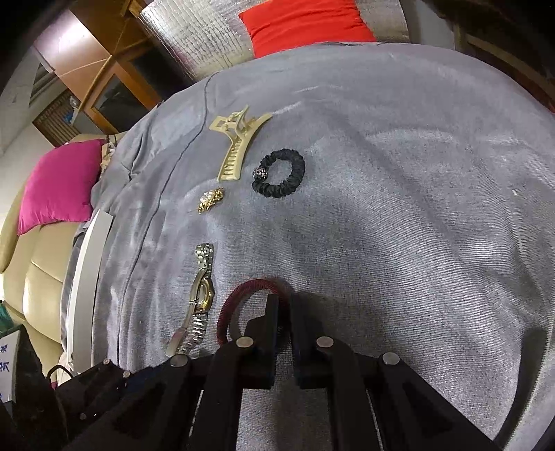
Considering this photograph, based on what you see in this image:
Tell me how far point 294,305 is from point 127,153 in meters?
0.698

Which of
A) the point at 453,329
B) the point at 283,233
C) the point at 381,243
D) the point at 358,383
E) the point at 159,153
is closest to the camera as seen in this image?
the point at 358,383

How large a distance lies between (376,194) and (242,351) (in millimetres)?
124

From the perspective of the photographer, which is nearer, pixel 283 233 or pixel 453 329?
pixel 453 329

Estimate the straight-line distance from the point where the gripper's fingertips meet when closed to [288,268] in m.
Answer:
0.024

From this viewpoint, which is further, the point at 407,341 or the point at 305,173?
the point at 305,173

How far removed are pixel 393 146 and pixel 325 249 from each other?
0.108m

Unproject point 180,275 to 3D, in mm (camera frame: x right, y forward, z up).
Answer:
(-97, 189, -30)

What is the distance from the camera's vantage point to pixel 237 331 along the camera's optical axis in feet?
0.439

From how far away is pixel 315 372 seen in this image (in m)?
0.067

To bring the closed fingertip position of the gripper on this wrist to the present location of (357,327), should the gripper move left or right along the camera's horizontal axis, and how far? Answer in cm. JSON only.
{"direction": "right", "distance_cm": 4.1}

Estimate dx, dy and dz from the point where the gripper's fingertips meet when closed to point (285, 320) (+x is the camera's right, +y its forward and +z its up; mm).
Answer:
(1, -10, -8)

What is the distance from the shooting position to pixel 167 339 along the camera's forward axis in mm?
160

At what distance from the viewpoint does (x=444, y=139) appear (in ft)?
0.427

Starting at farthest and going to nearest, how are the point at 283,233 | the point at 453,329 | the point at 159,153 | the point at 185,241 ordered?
1. the point at 159,153
2. the point at 185,241
3. the point at 283,233
4. the point at 453,329

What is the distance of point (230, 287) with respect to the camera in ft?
0.508

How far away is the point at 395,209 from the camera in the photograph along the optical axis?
12.1cm

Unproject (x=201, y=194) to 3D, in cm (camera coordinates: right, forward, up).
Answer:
(-9.6, 24.0, 6.0)

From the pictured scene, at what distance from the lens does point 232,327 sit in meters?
0.137

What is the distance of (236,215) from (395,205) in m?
0.132

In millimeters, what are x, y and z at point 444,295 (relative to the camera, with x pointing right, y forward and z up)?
(84, 84, -26)

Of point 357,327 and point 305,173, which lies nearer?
point 357,327

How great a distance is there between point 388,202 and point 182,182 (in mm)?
282

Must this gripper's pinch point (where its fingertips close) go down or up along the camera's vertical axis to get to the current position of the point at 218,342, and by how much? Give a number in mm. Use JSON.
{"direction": "down", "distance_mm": 31}

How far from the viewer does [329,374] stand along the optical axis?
6.5 cm

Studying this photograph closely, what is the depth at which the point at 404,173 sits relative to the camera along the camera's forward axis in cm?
13.2

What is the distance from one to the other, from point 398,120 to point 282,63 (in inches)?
17.27
